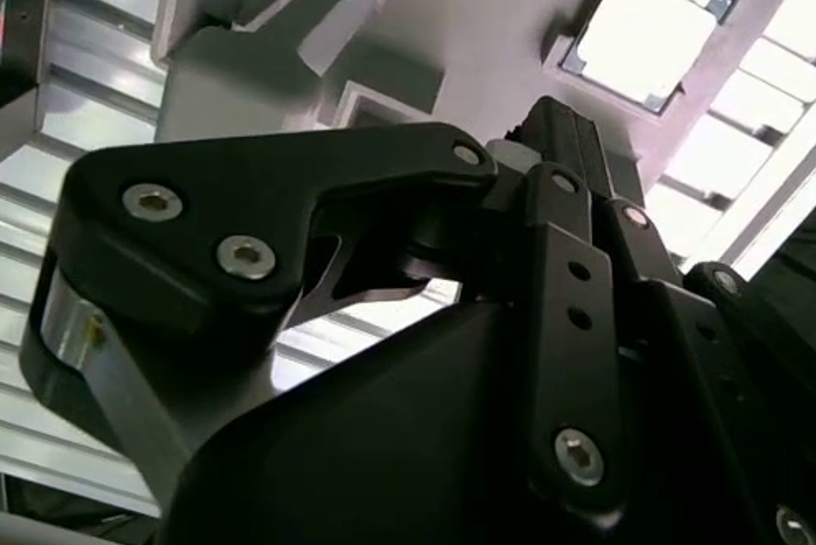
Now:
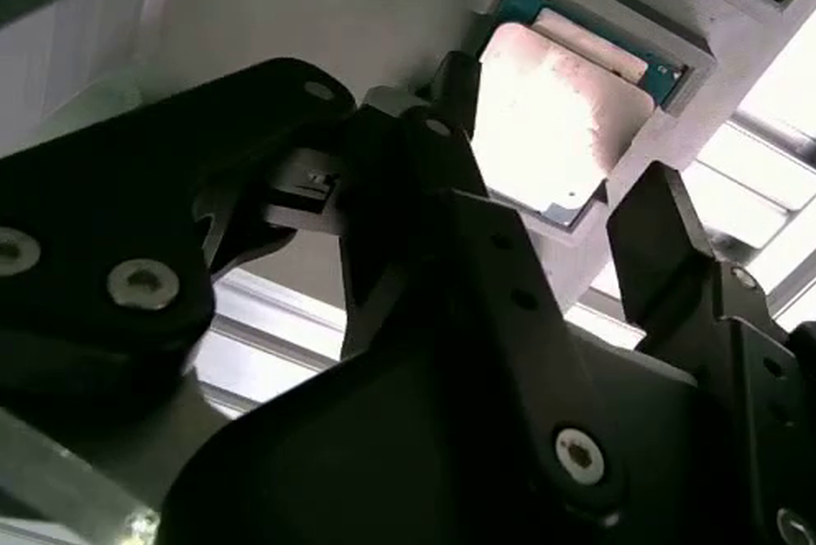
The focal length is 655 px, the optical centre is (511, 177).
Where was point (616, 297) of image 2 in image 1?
[685, 183]
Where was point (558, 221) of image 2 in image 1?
[652, 108]
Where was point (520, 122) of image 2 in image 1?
[631, 36]
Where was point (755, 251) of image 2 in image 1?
[783, 136]
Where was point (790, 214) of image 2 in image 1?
[806, 106]
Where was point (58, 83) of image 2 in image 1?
[361, 14]
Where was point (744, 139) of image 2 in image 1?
[772, 49]
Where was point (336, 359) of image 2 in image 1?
hidden
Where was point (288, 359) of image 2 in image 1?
hidden
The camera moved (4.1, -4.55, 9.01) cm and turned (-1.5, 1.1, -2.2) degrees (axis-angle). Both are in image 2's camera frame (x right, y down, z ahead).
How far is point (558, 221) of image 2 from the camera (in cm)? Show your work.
Same point in image 1: (652, 108)
Lens distortion: small
Corrected for the turn = (652, 108) rotated by (1.5, -1.1, 2.2) degrees = (642, 96)
Disparity in y = 96 - 221 = -125 px
Pixels from centre = 96 - 177 = -81 px
Depth = (focal length * move down - pixels from centre * move ahead) / disparity = (655 * (-4.55) - (-81) * 9.01) / (-125) = (-2980.25 - (-729.81)) / (-125) = -2250.44 / (-125) = 18.0 cm
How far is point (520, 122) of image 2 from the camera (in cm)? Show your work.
Same point in image 1: (631, 36)
Lens distortion: small
Corrected for the turn = (631, 36) rotated by (1.5, -1.1, 2.2) degrees = (624, 23)
Disparity in x = 624 - 520 = 104 px
Pixels from centre = 624 - 511 = 113 px
Depth = (focal length * move right - pixels from centre * move ahead) / disparity = (655 * 4.1 - 113 * 9.01) / 104 = (2685.5 - 1018.13) / 104 = 1667.37 / 104 = 16.0 cm
